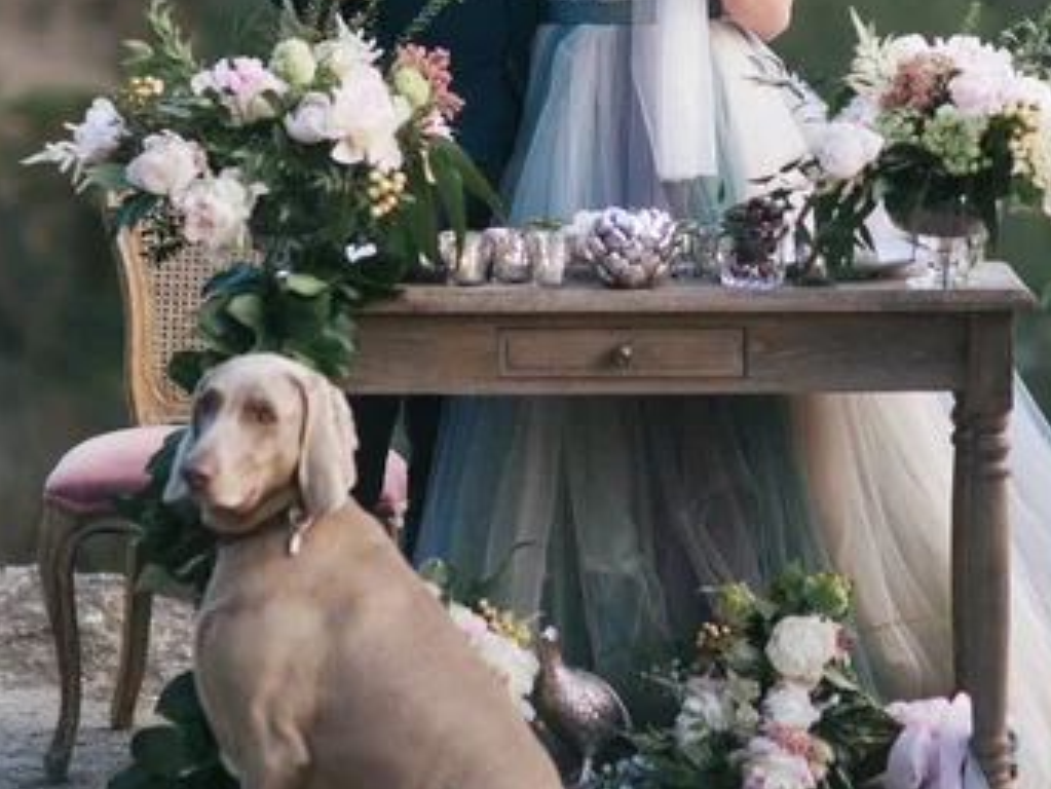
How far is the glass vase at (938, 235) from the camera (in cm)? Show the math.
Edges: (907, 196), (964, 282)
Actual span ≈ 16.2 cm
Span in the image = √((964 - 907)² + (282 - 196)²) = 103 px
Focal length ≈ 2990 px
Depth = focal length × actual span / span in the image = 2990 × 16.2 / 103 = 470.3 cm
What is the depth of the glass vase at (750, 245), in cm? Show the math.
Edges: (758, 196), (758, 286)
Actual span ≈ 14.2 cm
Span in the image = 286 - 196 = 90 px
Depth = focal length × actual span / span in the image = 2990 × 14.2 / 90 = 471.8 cm
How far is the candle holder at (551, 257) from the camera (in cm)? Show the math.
Edges: (548, 228), (548, 286)
Actual span ≈ 9.1 cm
Span in the image = 286 - 228 = 58 px
Depth = focal length × actual span / span in the image = 2990 × 9.1 / 58 = 469.1 cm
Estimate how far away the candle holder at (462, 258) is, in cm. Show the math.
Edges: (467, 231), (466, 286)
Actual span ≈ 8.6 cm
Span in the image = √((467 - 466)² + (286 - 231)²) = 55 px
Depth = focal length × actual span / span in the image = 2990 × 8.6 / 55 = 467.5 cm
